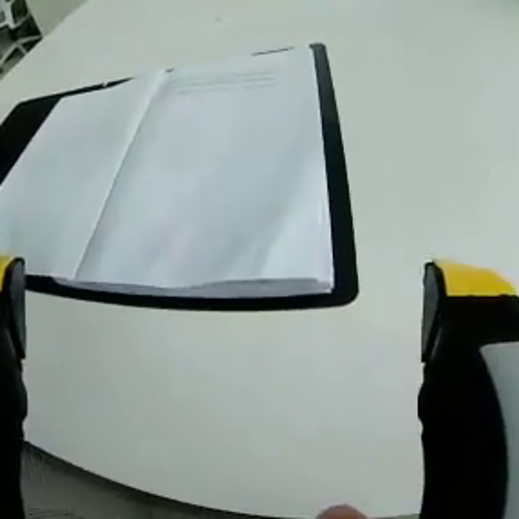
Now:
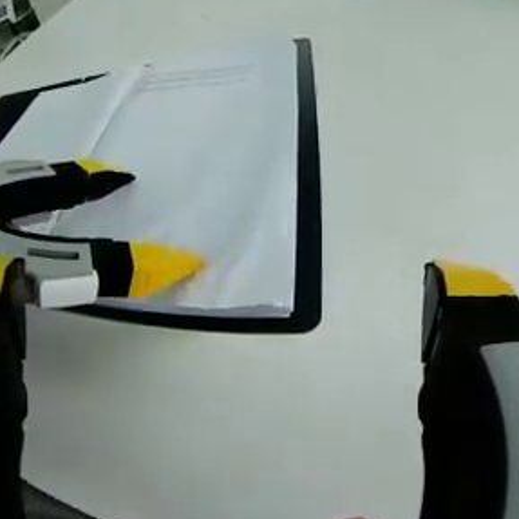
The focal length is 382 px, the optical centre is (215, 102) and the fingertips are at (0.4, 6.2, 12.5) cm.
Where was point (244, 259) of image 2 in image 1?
[279, 246]
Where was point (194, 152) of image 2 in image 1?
[226, 152]
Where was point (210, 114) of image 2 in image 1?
[238, 116]
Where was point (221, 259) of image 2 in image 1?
[256, 248]
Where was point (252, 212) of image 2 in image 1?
[283, 205]
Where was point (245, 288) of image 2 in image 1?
[283, 270]
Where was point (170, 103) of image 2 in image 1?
[200, 106]
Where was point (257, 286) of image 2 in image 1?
[296, 268]
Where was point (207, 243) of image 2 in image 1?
[240, 235]
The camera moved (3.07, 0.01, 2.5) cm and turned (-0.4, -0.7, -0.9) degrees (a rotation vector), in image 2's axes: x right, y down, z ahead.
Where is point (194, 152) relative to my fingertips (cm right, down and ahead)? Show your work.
Same point in image 1: (226, 152)
Lens distortion: small
Corrected for the turn = (226, 152) rotated by (0.4, 0.7, 0.9) degrees = (230, 150)
Disparity in x = 230 − 194 = 36 px
Pixels from centre = 230 − 215 = 15 px
Depth = (focal length × move right − pixels from centre × move ahead) ÷ disparity = (382 × 3.07 − 15 × 2.5) ÷ 36 = (1172.74 − 37.5) ÷ 36 = 1135.24 ÷ 36 = 31.5 cm
Right of the camera = (x − centre x) × depth ÷ focal length = (194 − 215) × 31.5 ÷ 382 = -1.7 cm
Down from the camera = (y − centre y) × depth ÷ focal length = (152 − 102) × 31.5 ÷ 382 = 4.1 cm
From the fingertips = (right, down, depth) − fingertips = (-1.7, 4.1, 31.5) − (0.4, 6.2, 12.5) = (-2.1, -2.1, 19.0) cm
If I closed now, would that point be between the fingertips? no
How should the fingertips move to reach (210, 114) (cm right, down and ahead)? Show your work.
Same point in image 1: (238, 116)
Lens distortion: small
Corrected for the turn = (238, 116) rotated by (0.4, 0.7, 0.9) degrees = (242, 114)
Disparity in x = 242 − 210 = 32 px
Pixels from centre = 242 − 215 = 27 px
Depth = (focal length × move right − pixels from centre × move ahead) ÷ disparity = (382 × 3.07 − 27 × 2.5) ÷ 32 = (1172.74 − 67.5) ÷ 32 = 1105.24 ÷ 32 = 34.5 cm
Right of the camera = (x − centre x) × depth ÷ focal length = (210 − 215) × 34.5 ÷ 382 = -0.5 cm
Down from the camera = (y − centre y) × depth ÷ focal length = (114 − 102) × 34.5 ÷ 382 = 1.1 cm
From the fingertips = (right, down, depth) − fingertips = (-0.5, 1.1, 34.5) − (0.4, 6.2, 12.5) = (-0.9, -5.1, 22.0) cm
If I closed now, would that point be between the fingertips? no
